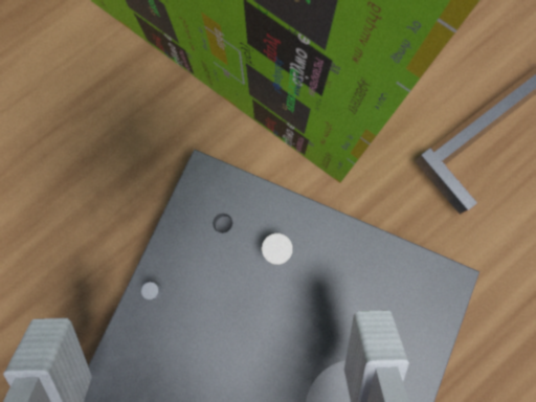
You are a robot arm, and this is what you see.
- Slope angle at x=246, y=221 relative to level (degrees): 0
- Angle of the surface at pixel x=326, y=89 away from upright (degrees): 0
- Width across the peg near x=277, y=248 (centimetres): 1
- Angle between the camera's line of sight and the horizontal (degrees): 80
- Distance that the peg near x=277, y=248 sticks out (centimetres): 1
